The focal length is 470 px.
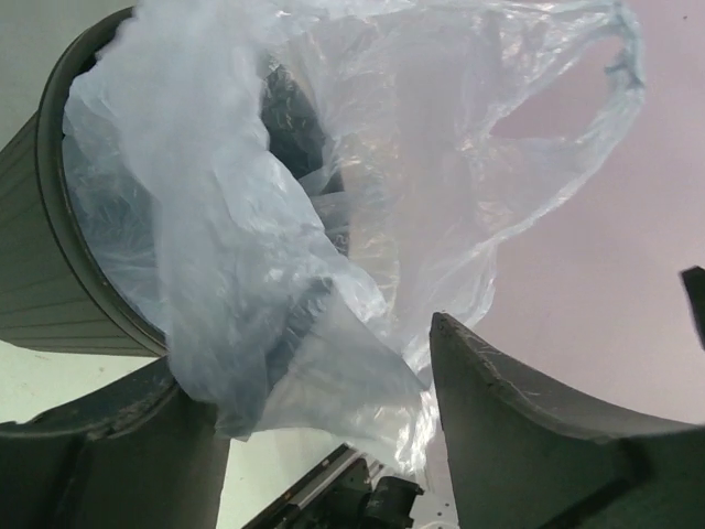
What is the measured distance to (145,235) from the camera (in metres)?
0.243

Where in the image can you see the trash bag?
(313, 364)

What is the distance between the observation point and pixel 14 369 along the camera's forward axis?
41.5 centimetres

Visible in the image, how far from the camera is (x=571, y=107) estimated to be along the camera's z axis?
0.746 m

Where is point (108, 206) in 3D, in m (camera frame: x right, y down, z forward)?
(-0.123, -0.029, 0.234)

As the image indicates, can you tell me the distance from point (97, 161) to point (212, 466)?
173mm

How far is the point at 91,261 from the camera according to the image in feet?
0.724

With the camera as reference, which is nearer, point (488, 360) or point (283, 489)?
point (488, 360)

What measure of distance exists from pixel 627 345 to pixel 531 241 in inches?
8.66

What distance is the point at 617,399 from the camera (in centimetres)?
77.8

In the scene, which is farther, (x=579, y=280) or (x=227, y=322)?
(x=579, y=280)

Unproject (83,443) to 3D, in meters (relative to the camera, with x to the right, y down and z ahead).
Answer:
(-0.033, 0.022, 0.056)

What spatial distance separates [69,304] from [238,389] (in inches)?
8.60

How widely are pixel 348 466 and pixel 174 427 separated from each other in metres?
0.739

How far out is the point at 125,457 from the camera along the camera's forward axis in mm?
67

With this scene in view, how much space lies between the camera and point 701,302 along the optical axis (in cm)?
38.0

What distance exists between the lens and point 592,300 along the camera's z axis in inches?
30.49
